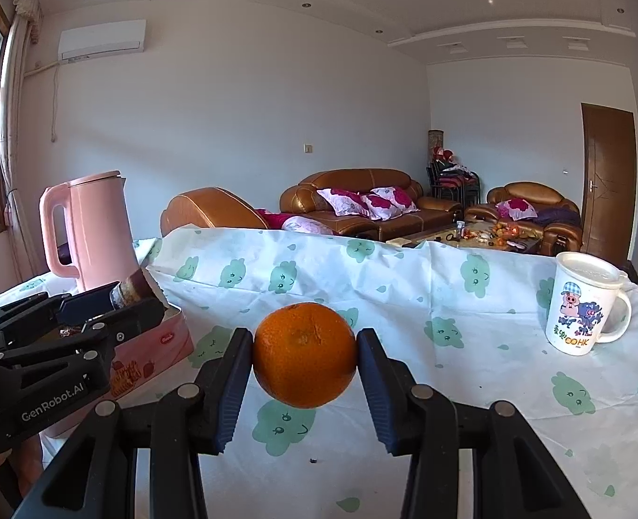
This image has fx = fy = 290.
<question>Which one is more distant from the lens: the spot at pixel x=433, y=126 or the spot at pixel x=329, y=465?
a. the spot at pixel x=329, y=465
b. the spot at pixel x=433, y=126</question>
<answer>b</answer>
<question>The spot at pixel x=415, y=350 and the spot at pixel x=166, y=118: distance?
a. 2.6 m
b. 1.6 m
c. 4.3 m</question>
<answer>a</answer>
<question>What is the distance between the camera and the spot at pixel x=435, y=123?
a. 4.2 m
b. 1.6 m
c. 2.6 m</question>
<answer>a</answer>
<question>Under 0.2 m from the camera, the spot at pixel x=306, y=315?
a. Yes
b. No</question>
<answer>a</answer>
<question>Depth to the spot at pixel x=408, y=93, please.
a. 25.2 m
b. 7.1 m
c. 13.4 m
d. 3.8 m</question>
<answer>d</answer>
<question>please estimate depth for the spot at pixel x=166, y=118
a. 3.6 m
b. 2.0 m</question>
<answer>b</answer>
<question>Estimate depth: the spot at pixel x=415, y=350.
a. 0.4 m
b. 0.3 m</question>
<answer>b</answer>
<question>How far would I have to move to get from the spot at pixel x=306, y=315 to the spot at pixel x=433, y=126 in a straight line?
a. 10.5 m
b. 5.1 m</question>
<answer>b</answer>
